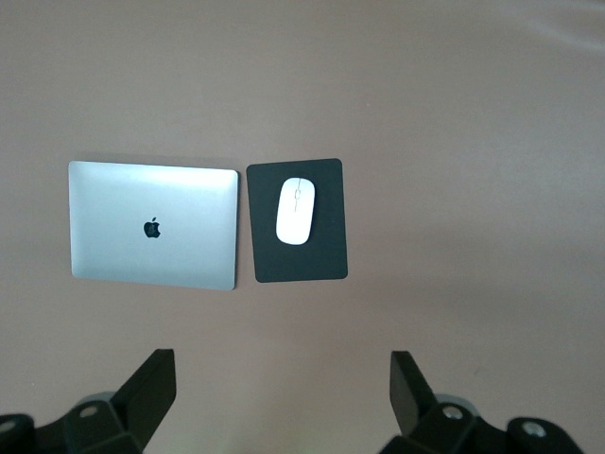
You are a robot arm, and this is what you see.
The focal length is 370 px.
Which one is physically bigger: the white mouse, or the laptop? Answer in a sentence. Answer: In reality, between the white mouse and the laptop, the bigger object is the laptop.
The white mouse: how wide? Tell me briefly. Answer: The white mouse is approximately 0.057 m in width.
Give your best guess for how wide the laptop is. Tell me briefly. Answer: The laptop has a width of 0.211 m.
